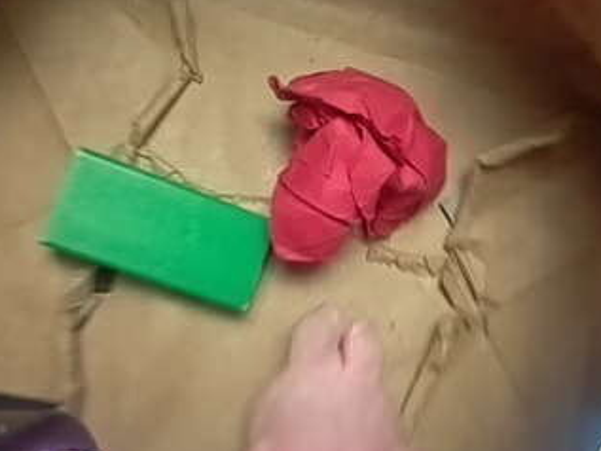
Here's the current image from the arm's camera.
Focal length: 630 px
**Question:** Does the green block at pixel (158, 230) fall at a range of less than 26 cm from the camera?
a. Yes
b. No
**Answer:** a. Yes

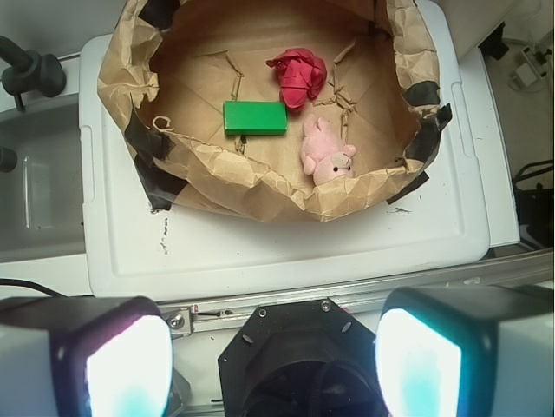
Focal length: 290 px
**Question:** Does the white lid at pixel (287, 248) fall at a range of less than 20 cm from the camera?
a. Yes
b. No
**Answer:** b. No

